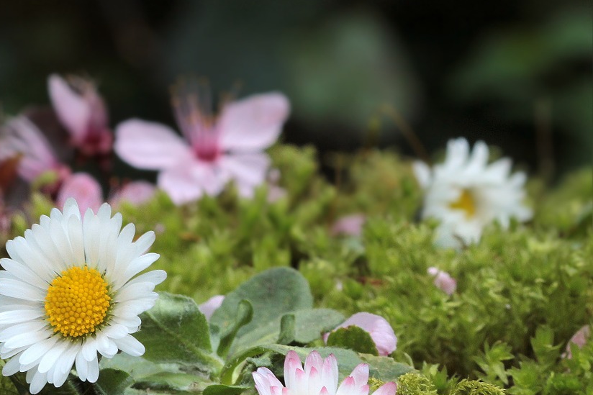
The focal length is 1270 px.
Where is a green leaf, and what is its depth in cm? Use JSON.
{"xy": [264, 305], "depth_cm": 17.8}
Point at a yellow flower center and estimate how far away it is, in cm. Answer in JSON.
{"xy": [77, 301], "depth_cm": 15.7}
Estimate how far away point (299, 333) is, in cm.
16.9
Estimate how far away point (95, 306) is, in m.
0.157
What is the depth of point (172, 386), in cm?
16.8
